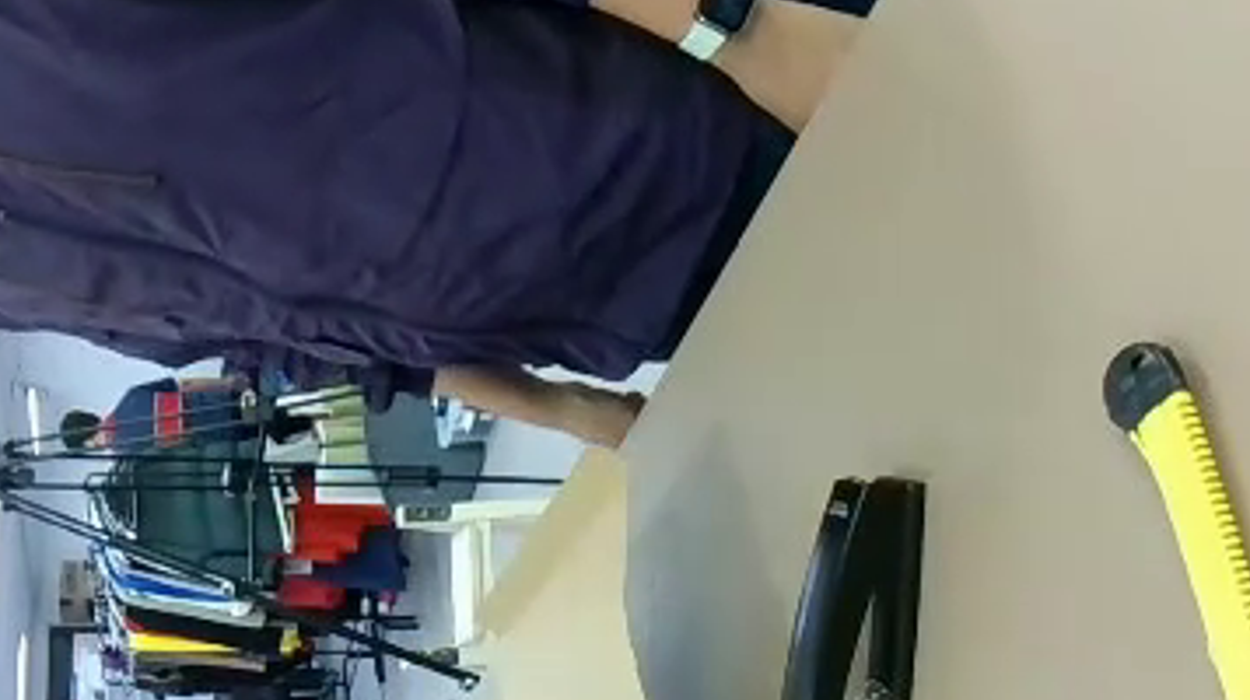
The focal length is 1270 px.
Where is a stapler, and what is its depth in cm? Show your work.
Position in the image: (859, 603)
Opposite edges: (799, 595), (914, 607)
Apparent span = sqrt((914 - 799)^2 + (607 - 595)^2) = 116 px
Actual span: about 5.4 cm
Distance from the camera = focal length * actual span / apparent span = 1270 * 5.4 / 116 = 59.1 cm
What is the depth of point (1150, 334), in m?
0.43
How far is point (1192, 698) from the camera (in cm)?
40.4
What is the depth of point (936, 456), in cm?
55.5
